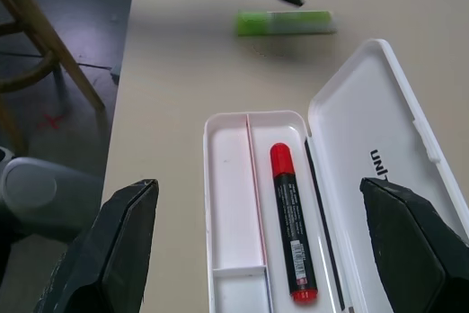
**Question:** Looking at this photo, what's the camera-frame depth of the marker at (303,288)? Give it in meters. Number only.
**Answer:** 0.22

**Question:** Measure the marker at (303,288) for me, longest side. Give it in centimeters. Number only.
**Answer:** 12

